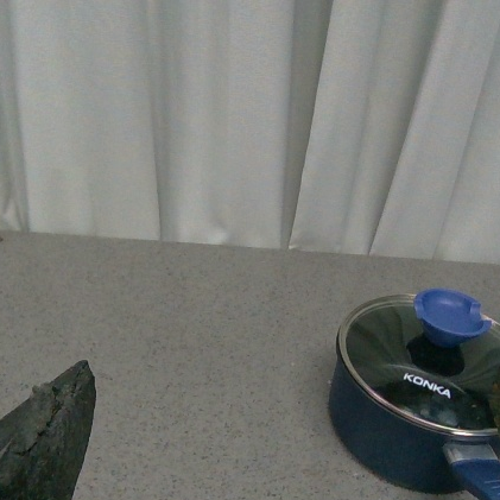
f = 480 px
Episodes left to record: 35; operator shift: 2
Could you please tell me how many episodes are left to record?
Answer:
There are 35 episodes left to record.
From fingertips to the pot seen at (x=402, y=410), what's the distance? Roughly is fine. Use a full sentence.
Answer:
The distance separating the pot seen at (x=402, y=410) from the fingertips is 11 inches.
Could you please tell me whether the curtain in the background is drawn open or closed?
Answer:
Drawn closed
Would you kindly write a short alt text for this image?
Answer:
A lidded blue cooking pot on a speckled grey surface, with a pale curtain behind it.
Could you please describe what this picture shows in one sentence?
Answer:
A dark blue KONKA pot with a glass lid sits on a speckled grey surface in front of a pale curtain, with a dark gripper finger at the lower left.
